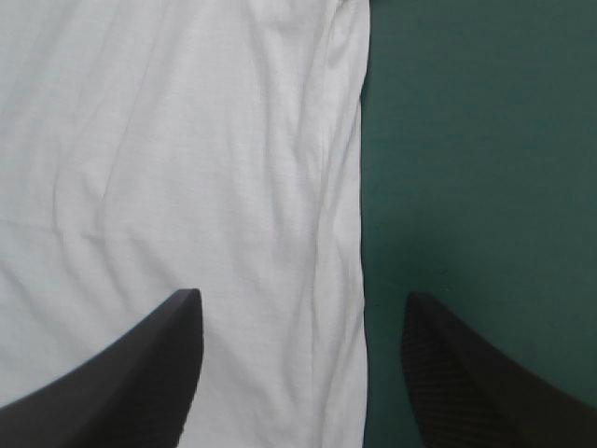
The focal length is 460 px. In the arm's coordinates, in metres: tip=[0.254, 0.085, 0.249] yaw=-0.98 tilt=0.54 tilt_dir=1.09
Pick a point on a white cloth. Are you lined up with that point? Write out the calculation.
White cloth: pixel (181, 134)
Spot straight below the gripper: (372, 283)
Error right in the picture ≈ -0.132 m
Error up in the picture ≈ 0.098 m
Picture right, in the arm's axes = (cos(yaw), sin(yaw)) = (cos(-0.98), sin(-0.98)) = (0.557, -0.830)
Picture up, in the arm's axes = (-sin(yaw), cos(yaw)) = (0.830, 0.557)
Move = error right × picture right + error up × picture up = -0.132 × (0.557, -0.830) + 0.098 × (0.830, 0.557) = (0.008, 0.164) m
Goal = tip + move = (0.254, 0.085) + (0.008, 0.164) = (0.262, 0.249) m
Length of the move = √(0.008² + 0.164²) = 0.164 m
Lined up (within 0.02 m)? 0.164 ≥ 0.02, so no
